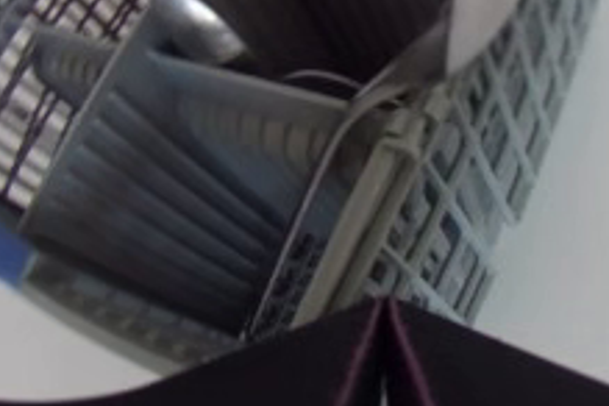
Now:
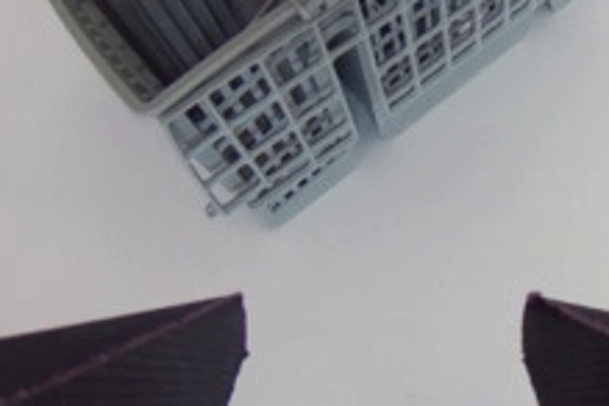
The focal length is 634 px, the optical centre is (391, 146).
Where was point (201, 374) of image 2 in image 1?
on the gripper
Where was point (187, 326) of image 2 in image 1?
on the gripper
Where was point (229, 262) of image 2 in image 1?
out of view
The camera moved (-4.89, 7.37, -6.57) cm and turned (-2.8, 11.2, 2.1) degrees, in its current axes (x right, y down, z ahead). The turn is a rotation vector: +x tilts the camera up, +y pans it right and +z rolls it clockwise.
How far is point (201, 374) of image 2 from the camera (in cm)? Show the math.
Match in image 1: it moves with the camera, so can't triangulate
Estimated depth ≈ 9.3 cm
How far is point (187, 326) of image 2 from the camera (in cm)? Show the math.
Match in image 1: it moves with the camera, so can't triangulate
Estimated depth ≈ 8.8 cm
